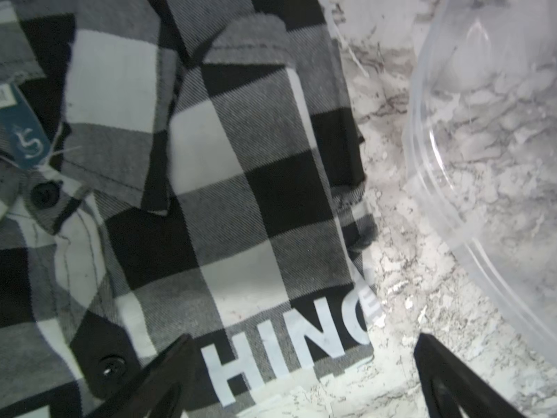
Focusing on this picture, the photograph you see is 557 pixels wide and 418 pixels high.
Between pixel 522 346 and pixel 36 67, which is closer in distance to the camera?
pixel 36 67

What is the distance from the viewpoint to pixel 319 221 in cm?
12.5

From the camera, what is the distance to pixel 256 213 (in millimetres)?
125

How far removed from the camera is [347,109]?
123 millimetres

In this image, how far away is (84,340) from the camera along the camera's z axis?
132 mm

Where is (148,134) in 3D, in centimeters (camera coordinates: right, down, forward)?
(-6.1, -3.3, 11.9)

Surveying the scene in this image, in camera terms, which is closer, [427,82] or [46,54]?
[46,54]

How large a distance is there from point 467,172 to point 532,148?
0.190ft

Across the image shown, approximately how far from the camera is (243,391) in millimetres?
139

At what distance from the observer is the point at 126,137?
0.391 ft

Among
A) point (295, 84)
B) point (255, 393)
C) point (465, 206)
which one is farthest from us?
point (465, 206)

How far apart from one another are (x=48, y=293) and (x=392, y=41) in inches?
9.39

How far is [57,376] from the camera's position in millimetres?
135

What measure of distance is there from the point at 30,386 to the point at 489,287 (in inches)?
11.93

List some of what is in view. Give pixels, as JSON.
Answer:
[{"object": "see-through vacuum bag", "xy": [502, 162]}]

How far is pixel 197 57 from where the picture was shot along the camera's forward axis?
0.114m

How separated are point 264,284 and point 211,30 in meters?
0.123

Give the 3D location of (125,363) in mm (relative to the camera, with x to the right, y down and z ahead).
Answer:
(-82, 79, 134)
